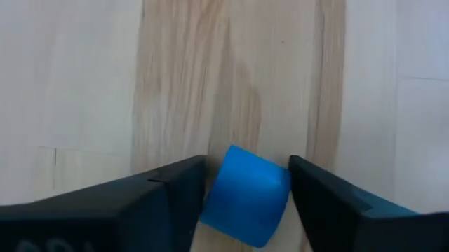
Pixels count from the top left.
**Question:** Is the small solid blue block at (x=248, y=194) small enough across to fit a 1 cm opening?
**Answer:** No.

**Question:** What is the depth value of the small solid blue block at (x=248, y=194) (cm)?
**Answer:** 8.6 cm.

